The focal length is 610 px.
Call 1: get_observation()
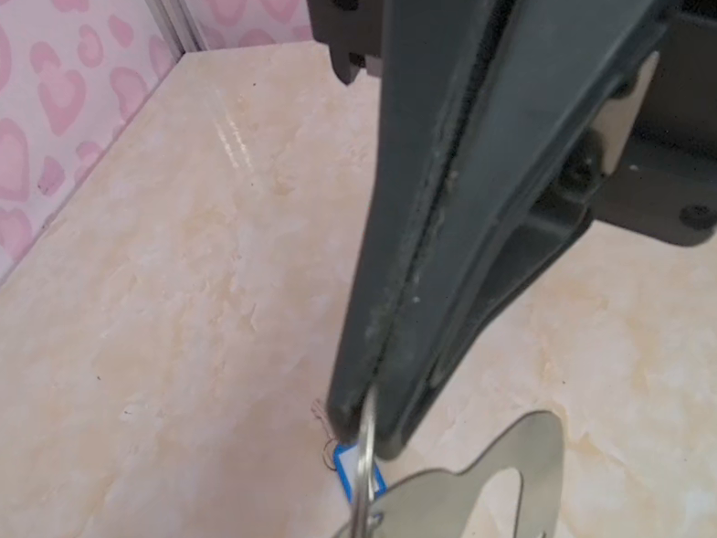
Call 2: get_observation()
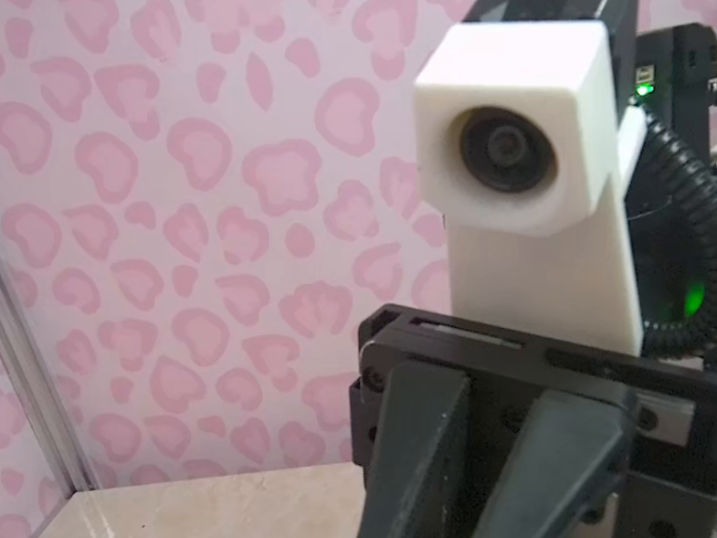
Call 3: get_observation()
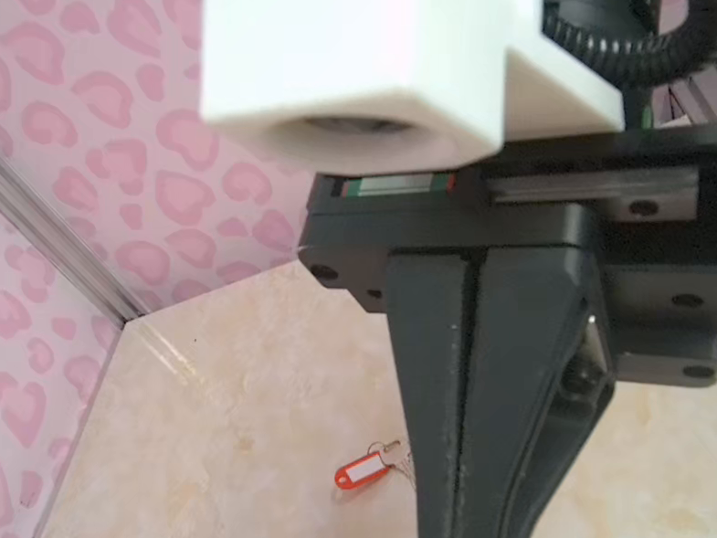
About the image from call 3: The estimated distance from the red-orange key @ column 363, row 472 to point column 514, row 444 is 14.8 inches.
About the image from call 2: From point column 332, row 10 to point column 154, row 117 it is 8.5 inches.
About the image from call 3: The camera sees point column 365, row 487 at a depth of 18.8 inches.
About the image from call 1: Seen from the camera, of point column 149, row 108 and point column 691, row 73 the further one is point column 149, row 108.
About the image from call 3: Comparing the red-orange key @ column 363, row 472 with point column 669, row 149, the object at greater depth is the red-orange key @ column 363, row 472.
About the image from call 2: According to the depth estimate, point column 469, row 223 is 5.4 inches from the camera.
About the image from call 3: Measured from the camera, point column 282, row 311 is 27.2 inches away.
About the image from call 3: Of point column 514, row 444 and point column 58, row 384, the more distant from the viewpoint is point column 58, row 384.
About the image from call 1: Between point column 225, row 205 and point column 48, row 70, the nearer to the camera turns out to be point column 225, row 205.
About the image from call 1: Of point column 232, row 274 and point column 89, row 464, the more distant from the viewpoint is point column 232, row 274.
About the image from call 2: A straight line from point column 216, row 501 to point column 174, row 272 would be 10.0 inches long.
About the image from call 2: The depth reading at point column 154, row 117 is 27.1 inches.
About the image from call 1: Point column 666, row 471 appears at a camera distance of 11.8 inches.
